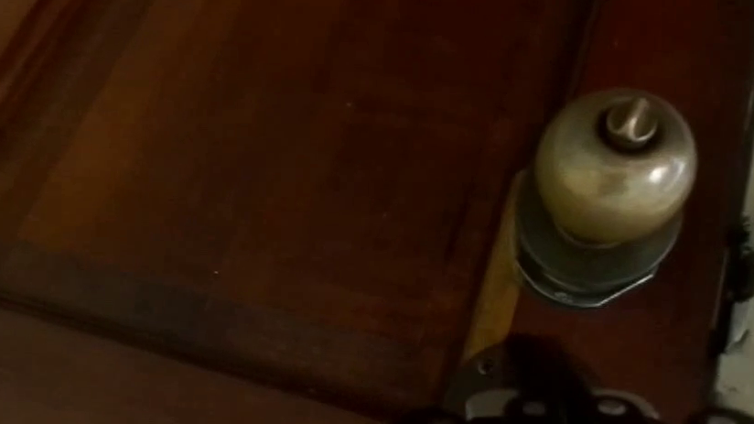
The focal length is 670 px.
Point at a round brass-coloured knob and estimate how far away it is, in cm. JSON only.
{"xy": [618, 153], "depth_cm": 21.0}
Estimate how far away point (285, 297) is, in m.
0.301
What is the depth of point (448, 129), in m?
0.328
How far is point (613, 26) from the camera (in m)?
0.332
